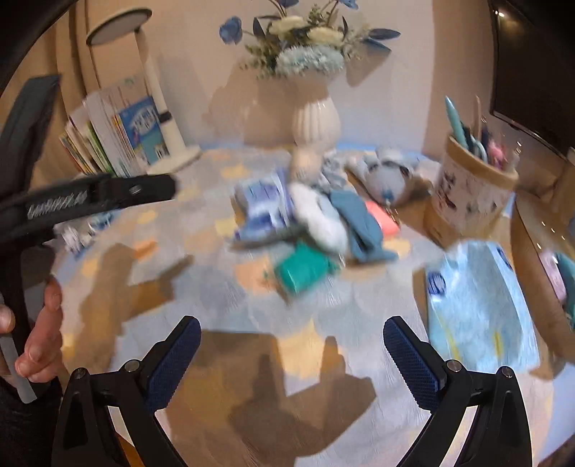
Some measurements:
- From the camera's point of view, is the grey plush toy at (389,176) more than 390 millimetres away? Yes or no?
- no
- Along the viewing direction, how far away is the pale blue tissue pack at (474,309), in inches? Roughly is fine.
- 5 inches.
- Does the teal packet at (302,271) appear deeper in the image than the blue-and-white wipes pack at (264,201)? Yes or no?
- no
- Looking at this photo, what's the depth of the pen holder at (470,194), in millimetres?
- The camera is 156 millimetres from the pen holder at (470,194).
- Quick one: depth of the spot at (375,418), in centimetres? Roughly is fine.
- It's 12 centimetres away.
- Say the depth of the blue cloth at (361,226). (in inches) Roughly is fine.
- Estimated at 8 inches.
